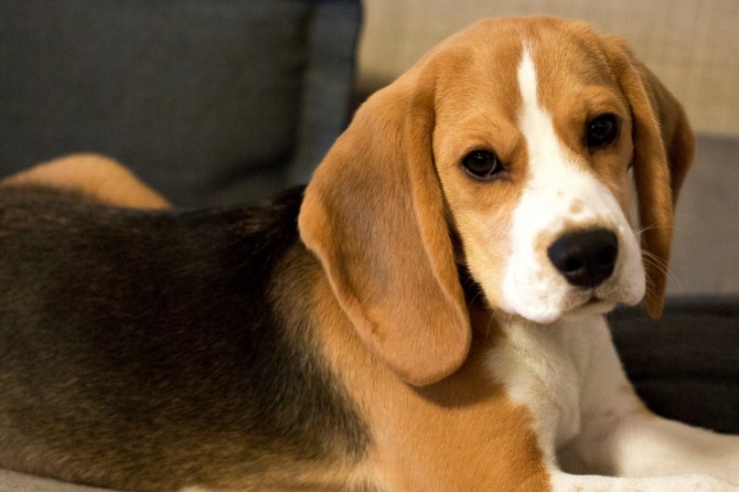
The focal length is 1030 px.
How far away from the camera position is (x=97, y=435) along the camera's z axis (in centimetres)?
227

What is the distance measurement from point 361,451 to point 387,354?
293 mm

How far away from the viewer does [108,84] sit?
334 cm

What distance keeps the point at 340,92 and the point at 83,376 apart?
56.5 inches

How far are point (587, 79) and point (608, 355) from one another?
0.71m

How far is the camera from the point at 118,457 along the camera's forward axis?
2.27 m

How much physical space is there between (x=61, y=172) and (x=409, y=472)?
1.49m

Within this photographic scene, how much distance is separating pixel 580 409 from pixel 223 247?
0.91m

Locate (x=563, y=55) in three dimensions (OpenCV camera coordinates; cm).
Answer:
(39, -38, 205)

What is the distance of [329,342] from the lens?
2203mm

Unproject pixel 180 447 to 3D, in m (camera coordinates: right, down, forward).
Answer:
(-0.41, 0.44, 2.24)

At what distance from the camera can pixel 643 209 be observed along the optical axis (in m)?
2.18

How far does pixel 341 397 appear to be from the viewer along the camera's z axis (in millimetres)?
2188

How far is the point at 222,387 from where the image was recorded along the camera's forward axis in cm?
224

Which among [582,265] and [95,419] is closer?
[582,265]

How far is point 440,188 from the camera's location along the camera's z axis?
2.07 meters

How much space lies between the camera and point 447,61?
211 centimetres

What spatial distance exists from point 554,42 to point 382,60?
1.79m

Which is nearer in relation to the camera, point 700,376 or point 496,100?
point 496,100

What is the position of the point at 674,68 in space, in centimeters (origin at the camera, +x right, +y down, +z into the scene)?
(107, -62, 361)

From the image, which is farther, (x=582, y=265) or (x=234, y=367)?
(x=234, y=367)
